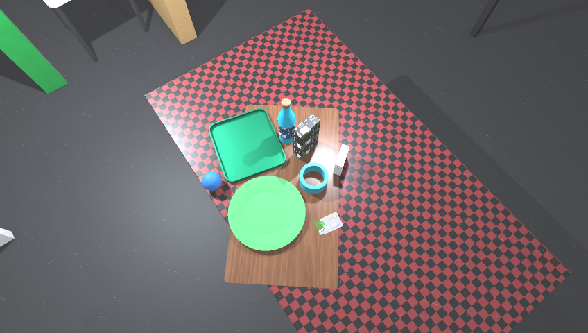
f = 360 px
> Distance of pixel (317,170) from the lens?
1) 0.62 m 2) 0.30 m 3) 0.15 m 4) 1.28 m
4
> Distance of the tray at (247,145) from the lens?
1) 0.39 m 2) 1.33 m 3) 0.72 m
2
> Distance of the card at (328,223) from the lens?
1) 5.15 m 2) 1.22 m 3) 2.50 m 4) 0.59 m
2
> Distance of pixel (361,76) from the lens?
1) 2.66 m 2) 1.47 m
2
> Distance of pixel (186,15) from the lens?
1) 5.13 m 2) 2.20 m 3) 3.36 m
2
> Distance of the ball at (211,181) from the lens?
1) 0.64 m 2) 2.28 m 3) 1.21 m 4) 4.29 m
3
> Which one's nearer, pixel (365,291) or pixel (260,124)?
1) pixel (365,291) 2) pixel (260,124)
1
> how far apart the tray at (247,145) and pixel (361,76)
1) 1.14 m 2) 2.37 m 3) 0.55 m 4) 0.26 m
3
